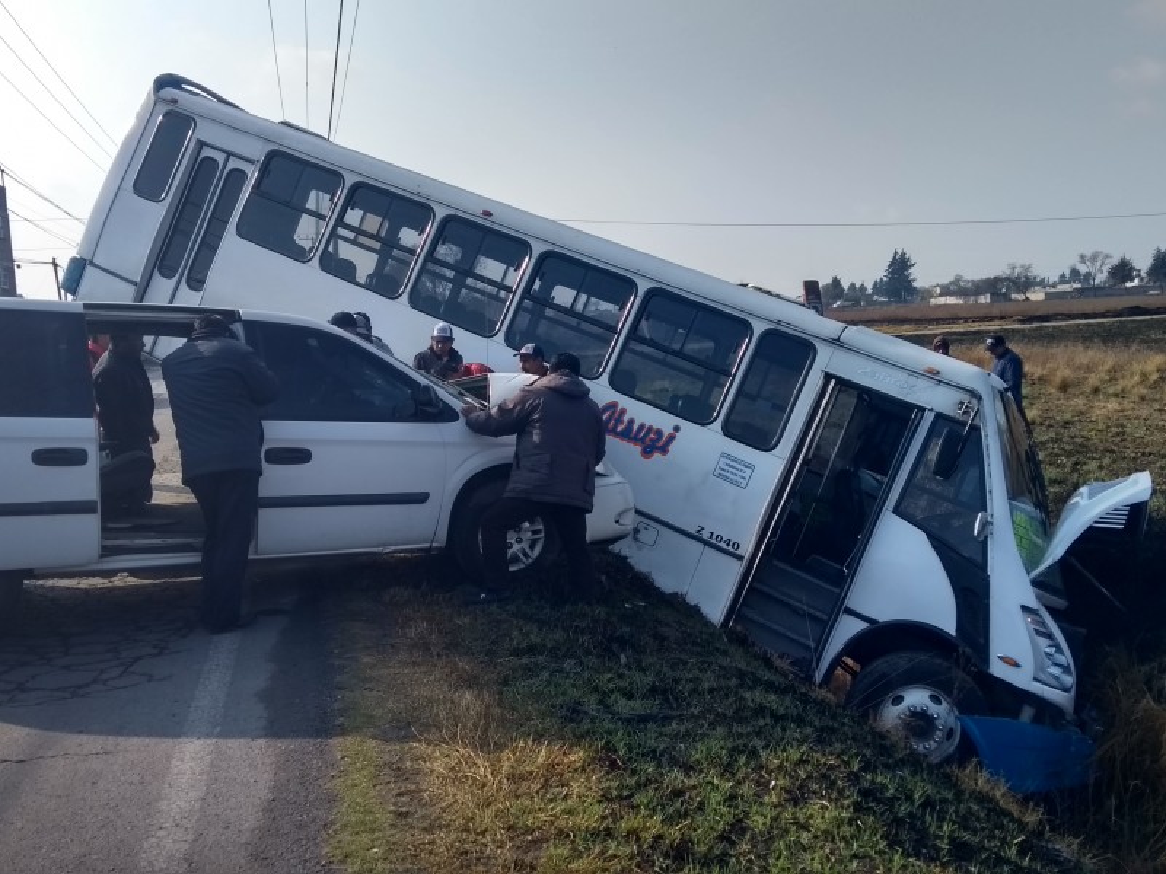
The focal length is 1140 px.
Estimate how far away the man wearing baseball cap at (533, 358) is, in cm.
843.4
